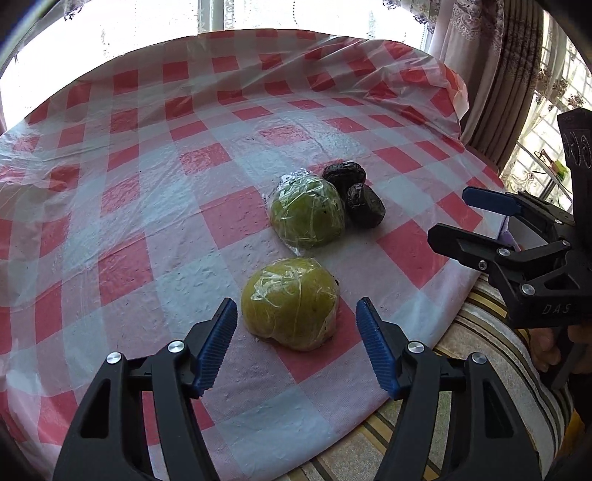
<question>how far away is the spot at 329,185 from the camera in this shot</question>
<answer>17.1 cm</answer>
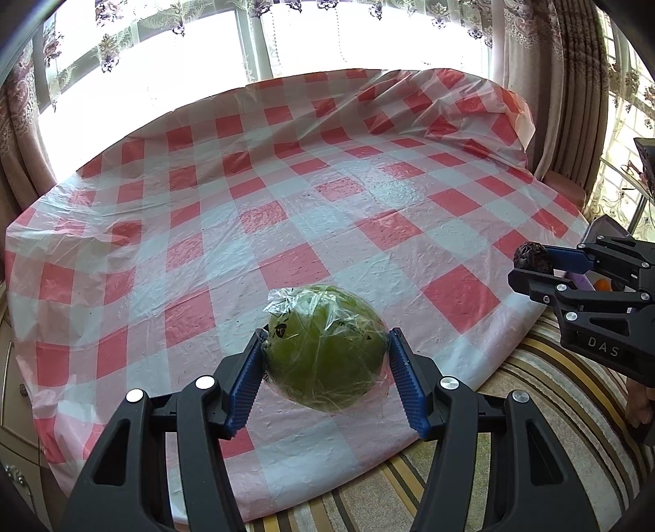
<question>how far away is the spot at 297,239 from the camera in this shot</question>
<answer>27.3 cm</answer>
